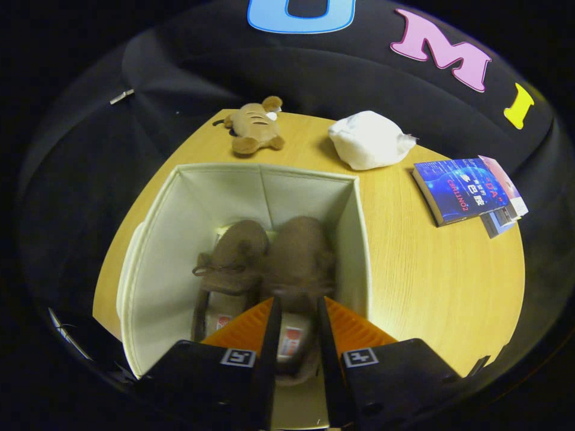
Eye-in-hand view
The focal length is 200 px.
The camera sees the open storage box seen at [166, 239] at a depth of 0.176 m.
The camera sees the desk seen at [442, 281] at a depth of 0.265 m.
The camera sees the spot at [419, 316] at a depth of 0.235 m.
The camera sees the spot at [374, 331] at a depth of 0.080 m.
